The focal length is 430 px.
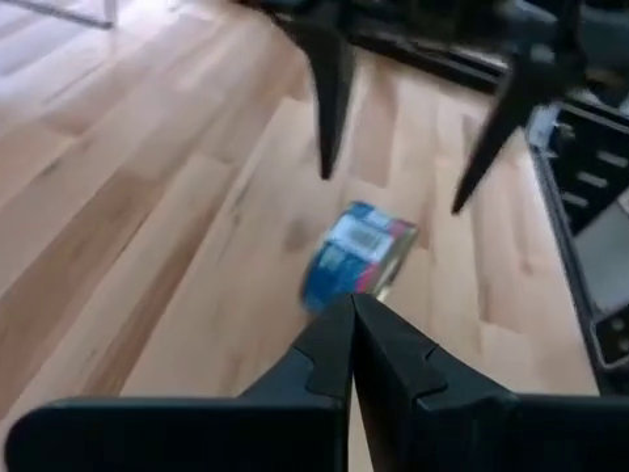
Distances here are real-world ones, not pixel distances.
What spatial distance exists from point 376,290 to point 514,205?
0.281 meters

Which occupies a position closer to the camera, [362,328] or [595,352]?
[362,328]

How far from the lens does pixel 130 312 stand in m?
0.261

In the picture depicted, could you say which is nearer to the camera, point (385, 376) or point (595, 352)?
point (385, 376)

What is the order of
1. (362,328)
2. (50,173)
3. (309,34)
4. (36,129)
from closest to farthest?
(362,328), (309,34), (50,173), (36,129)

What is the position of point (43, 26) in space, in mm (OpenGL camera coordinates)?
(-285, 220, -444)

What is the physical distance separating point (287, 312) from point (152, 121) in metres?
0.227

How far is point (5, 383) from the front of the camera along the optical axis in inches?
8.58

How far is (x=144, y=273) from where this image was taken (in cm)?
28.2

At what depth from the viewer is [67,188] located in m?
0.312

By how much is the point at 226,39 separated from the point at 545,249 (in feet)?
1.445

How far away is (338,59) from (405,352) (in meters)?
0.175

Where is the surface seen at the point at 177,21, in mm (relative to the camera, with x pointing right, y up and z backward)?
(-171, 268, -530)

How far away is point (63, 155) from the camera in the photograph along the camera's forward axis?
0.332m

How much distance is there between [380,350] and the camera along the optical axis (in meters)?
0.074

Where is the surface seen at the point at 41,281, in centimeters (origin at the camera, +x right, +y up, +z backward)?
(-16.8, -2.8, -26.0)

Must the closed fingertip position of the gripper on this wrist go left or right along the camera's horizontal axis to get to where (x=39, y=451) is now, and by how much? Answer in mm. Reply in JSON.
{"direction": "left", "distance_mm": 34}

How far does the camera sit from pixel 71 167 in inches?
12.84

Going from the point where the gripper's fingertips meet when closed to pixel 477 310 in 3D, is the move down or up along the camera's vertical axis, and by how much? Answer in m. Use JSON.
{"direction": "down", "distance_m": 0.039}

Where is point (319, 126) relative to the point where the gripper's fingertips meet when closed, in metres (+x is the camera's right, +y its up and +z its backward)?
(-0.008, 0.078, -0.117)

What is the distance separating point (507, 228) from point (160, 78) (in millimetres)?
385

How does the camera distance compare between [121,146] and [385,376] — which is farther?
[121,146]

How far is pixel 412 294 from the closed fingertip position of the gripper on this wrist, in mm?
233

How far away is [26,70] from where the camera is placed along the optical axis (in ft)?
1.278

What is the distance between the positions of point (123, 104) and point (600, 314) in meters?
0.452

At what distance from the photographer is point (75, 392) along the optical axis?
223 mm

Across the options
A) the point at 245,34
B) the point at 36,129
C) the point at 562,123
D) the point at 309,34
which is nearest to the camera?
the point at 309,34
